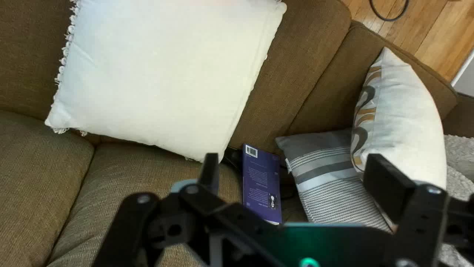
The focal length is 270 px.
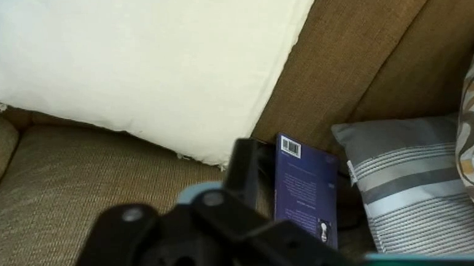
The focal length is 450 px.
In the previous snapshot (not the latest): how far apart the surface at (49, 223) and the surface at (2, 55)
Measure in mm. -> 418 millimeters
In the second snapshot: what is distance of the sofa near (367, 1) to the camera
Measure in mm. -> 770 millimeters
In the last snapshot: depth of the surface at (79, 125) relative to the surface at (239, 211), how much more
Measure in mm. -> 701 millimeters
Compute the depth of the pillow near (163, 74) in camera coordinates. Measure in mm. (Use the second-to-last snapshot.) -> 619 millimeters
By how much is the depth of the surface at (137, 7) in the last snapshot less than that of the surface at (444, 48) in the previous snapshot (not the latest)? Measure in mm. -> 827 millimeters
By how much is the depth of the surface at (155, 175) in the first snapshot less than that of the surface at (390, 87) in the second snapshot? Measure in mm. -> 152 millimeters
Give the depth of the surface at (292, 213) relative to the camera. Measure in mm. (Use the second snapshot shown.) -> 838 millimeters
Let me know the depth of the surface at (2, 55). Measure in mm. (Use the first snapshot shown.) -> 655 millimeters
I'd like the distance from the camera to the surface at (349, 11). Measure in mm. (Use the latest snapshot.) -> 778 millimeters
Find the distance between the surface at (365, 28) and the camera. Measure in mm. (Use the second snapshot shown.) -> 800 millimeters
